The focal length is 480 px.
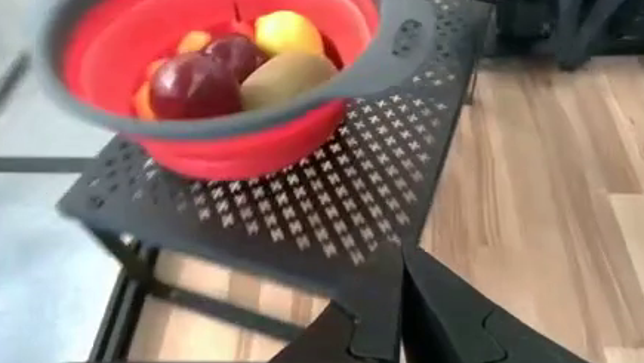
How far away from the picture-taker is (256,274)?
265 mm

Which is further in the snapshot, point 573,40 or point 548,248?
point 548,248

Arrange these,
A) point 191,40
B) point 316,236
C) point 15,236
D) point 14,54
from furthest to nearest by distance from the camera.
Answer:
1. point 14,54
2. point 15,236
3. point 191,40
4. point 316,236

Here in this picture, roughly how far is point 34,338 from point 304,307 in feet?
3.970

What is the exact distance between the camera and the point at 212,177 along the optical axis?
0.925 feet

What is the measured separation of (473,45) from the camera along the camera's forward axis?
0.365m

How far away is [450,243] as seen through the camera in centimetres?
41.5

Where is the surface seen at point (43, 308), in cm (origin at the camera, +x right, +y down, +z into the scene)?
(-75.7, 34.9, 135.1)

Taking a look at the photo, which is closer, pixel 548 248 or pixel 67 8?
pixel 67 8

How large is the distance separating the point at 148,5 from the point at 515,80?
0.397m

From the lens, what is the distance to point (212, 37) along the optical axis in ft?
1.120

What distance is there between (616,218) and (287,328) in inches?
12.01

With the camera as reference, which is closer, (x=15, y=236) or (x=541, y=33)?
(x=541, y=33)

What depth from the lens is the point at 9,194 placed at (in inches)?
64.21

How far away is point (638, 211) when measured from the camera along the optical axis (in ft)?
1.356

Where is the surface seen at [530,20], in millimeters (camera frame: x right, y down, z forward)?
(237, -183, 529)

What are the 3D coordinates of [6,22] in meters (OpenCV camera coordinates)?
(-1.446, -0.728, 2.312)

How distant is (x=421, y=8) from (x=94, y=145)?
1699 millimetres

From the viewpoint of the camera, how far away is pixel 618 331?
1.145ft

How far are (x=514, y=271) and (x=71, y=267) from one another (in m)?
1.371

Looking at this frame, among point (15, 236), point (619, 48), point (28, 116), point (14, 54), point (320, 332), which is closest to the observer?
point (320, 332)

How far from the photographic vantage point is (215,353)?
37.7 centimetres

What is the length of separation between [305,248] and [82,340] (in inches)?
48.90
